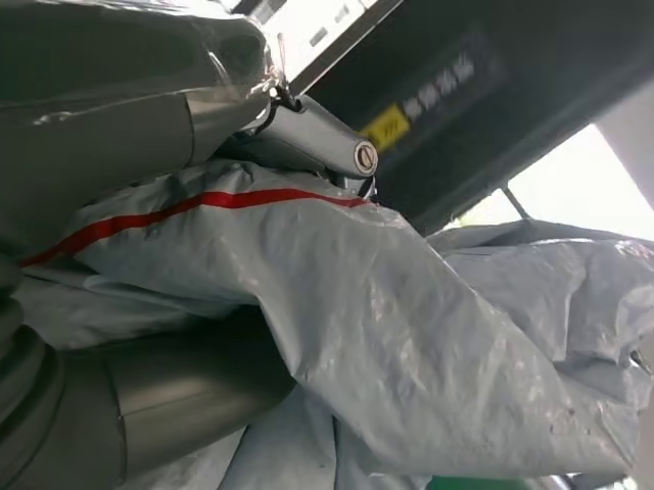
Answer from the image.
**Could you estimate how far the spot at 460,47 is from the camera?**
31.1 centimeters.

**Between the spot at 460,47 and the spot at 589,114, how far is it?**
They're about 10.5 centimeters apart.

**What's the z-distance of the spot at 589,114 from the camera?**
The spot at 589,114 sits about 31.3 centimeters away.

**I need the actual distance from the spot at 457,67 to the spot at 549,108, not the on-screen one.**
7.2 centimeters

